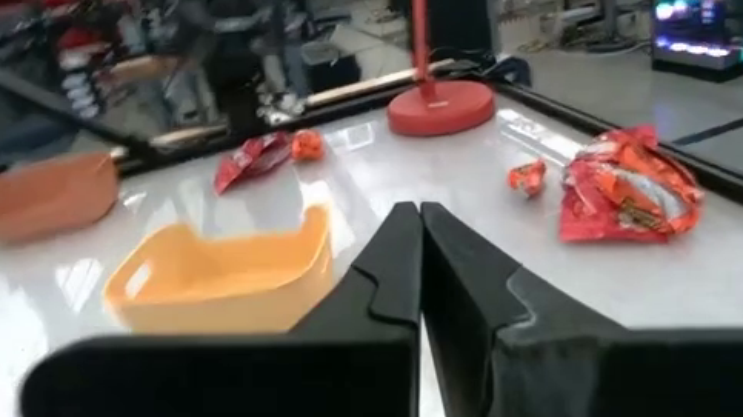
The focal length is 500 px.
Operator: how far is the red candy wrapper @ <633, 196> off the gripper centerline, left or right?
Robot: Right 185 millimeters.
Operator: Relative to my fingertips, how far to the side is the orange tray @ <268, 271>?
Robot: Left 95 millimeters.
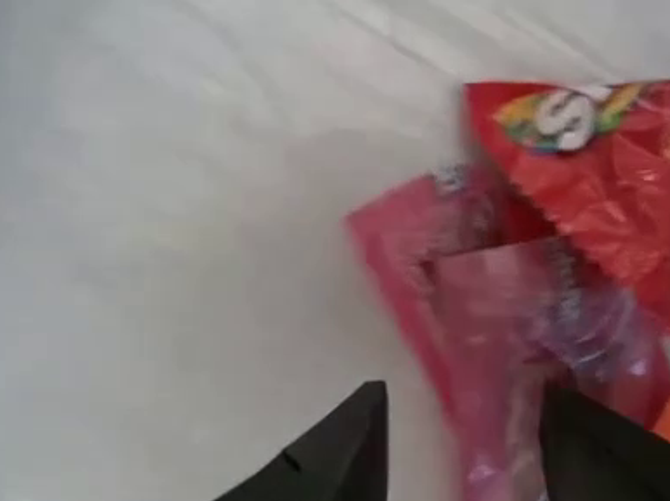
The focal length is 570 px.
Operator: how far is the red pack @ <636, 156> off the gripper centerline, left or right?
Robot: Right 35 millimeters.
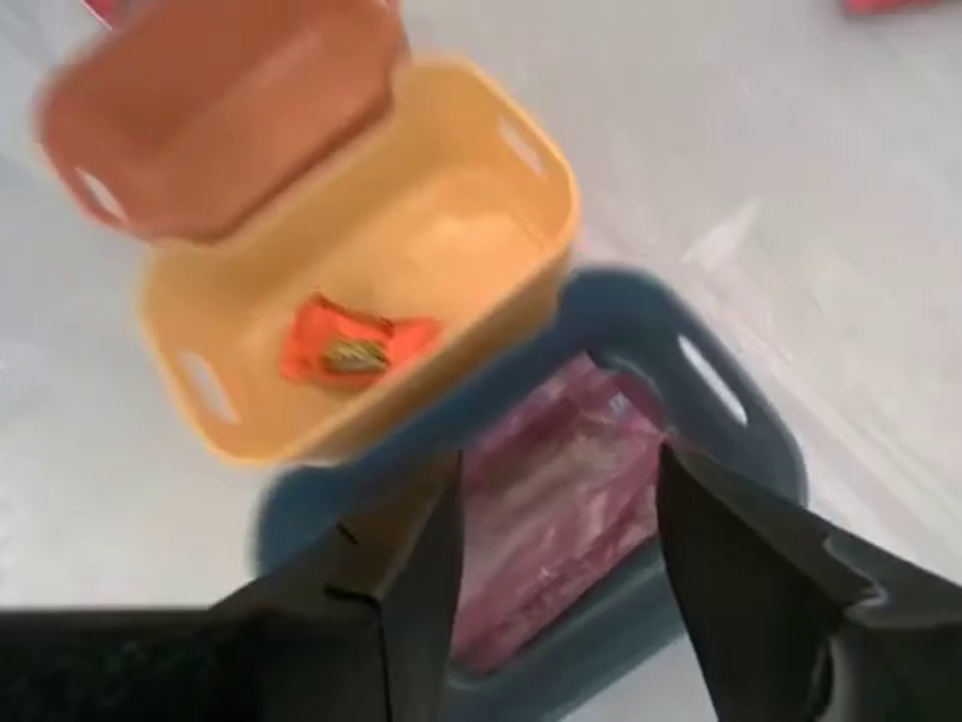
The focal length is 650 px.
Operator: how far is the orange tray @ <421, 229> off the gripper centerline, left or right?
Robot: Left 50 millimeters.
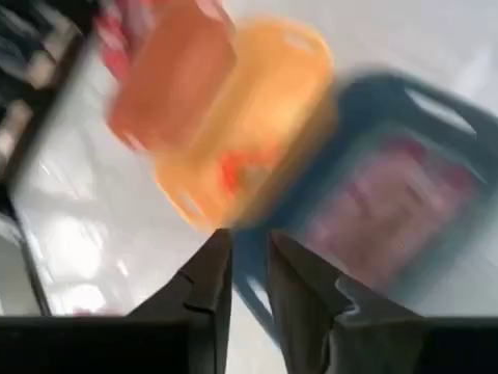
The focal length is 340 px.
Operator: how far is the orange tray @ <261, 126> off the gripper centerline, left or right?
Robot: Right 25 millimeters.
